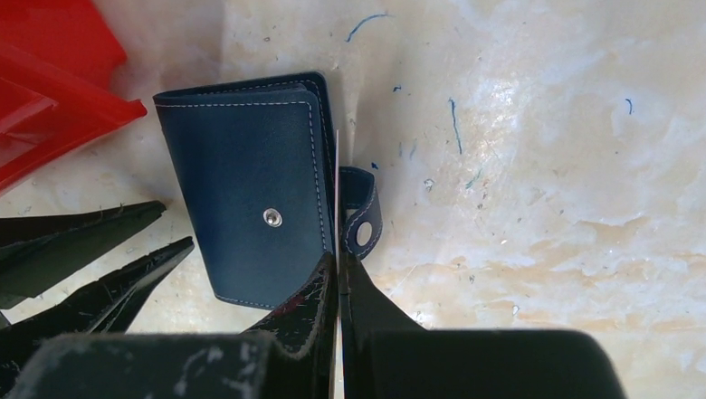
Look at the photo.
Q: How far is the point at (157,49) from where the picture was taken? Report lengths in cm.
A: 16.8 cm.
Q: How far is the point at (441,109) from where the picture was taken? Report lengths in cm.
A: 16.3 cm.
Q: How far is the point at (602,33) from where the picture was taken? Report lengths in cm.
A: 14.3 cm.
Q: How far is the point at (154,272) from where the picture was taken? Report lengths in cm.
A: 17.2 cm.
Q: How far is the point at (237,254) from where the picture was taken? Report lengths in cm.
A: 18.7 cm.
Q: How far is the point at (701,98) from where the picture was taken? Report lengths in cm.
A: 14.7 cm.
